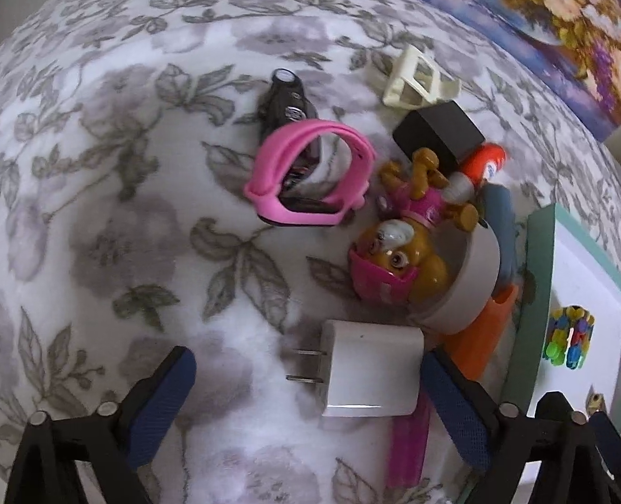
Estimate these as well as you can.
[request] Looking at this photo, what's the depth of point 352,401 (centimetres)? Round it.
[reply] Roughly 10 cm from the viewpoint.
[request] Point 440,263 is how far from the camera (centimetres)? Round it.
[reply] 11 cm from the camera.
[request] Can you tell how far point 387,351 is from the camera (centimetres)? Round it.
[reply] The depth is 11 cm.
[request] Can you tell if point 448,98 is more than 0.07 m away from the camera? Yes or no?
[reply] yes
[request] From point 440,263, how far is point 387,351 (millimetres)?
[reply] Looks like 42 mm.
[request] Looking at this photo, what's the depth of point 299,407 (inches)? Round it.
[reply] 5 in, roughly.
